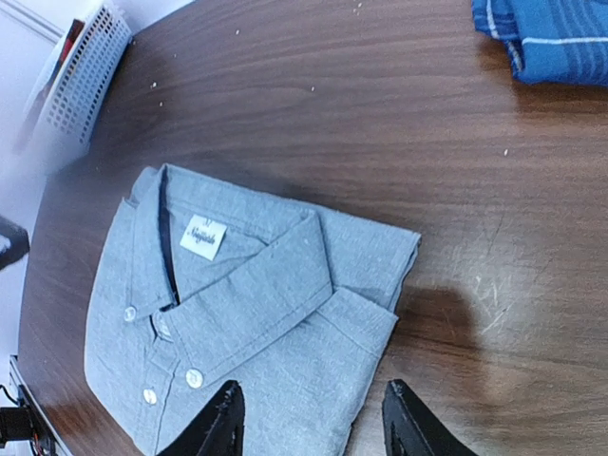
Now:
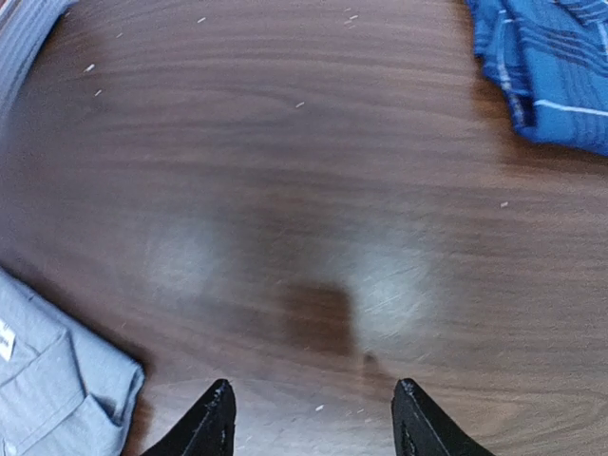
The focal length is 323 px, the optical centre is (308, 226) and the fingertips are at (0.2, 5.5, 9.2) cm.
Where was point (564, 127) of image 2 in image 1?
[558, 62]
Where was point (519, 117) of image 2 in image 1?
[517, 63]
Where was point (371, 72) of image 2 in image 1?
[374, 50]
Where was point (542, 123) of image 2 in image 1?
[529, 62]
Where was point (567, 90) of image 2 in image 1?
[559, 23]
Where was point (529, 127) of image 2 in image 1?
[523, 70]
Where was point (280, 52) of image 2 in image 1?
[297, 48]
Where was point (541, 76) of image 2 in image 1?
[525, 15]
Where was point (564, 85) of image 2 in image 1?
[556, 19]
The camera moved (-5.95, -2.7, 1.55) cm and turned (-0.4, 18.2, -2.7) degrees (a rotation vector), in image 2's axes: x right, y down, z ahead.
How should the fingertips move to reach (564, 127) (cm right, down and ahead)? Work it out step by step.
In image 1: (558, 62)
Lens distortion: large, but it has little effect on this depth
Without the rotation = (558, 62) rotated by (0.4, -18.2, 2.7) degrees = (429, 94)
Disparity in x = 429 - 564 = -135 px
Pixels from centre = 429 - 308 = 121 px
Depth = (focal length * move right - pixels from centre * move ahead) / disparity = (323 * (-5.95) - 121 * 1.55) / (-135) = (-1921.85 - 187.55) / (-135) = -2109.4 / (-135) = 15.6 cm
Right of the camera: about 16.6 cm
Down from the camera: about -6.4 cm
Offset = (right, down, depth) - fingertips = (16.6, -6.4, 15.6) - (0.2, 5.5, 9.2) = (16.4, -11.9, 6.4) cm
Would the fingertips close on that exact spot? no
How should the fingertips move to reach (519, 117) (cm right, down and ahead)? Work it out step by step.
In image 1: (517, 63)
Lens distortion: large, but it has little effect on this depth
Without the rotation = (517, 63) rotated by (0.4, -18.2, 2.7) degrees = (399, 89)
Disparity in x = 399 - 519 = -120 px
Pixels from centre = 399 - 308 = 91 px
Depth = (focal length * move right - pixels from centre * move ahead) / disparity = (323 * (-5.95) - 91 * 1.55) / (-120) = (-1921.85 - 141.05) / (-120) = -2062.9 / (-120) = 17.2 cm
Right of the camera: about 13.8 cm
Down from the camera: about -7.1 cm
Offset = (right, down, depth) - fingertips = (13.8, -7.1, 17.2) - (0.2, 5.5, 9.2) = (13.6, -12.6, 8.0) cm
Would the fingertips close on that exact spot? no
